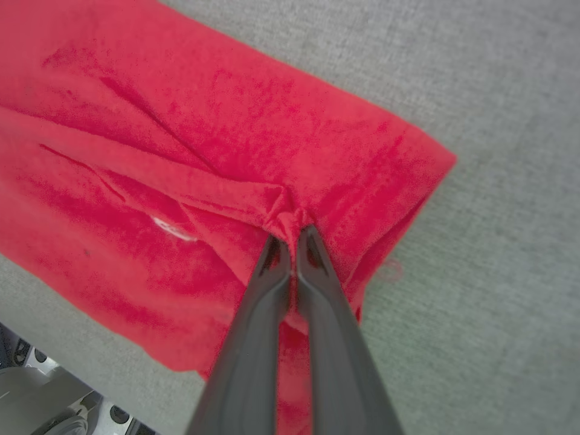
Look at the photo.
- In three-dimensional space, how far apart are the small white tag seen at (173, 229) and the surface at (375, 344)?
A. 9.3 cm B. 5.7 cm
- A. 9.3 cm
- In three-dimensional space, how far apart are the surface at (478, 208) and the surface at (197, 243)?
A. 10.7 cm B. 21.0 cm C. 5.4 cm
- A. 10.7 cm
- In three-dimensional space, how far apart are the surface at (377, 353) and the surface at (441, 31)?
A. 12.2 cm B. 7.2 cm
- A. 12.2 cm
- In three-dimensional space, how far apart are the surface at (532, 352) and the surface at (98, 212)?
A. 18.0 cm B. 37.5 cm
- A. 18.0 cm
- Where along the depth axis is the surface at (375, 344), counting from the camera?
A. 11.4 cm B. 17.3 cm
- A. 11.4 cm
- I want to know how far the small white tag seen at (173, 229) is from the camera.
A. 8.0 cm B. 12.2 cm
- B. 12.2 cm
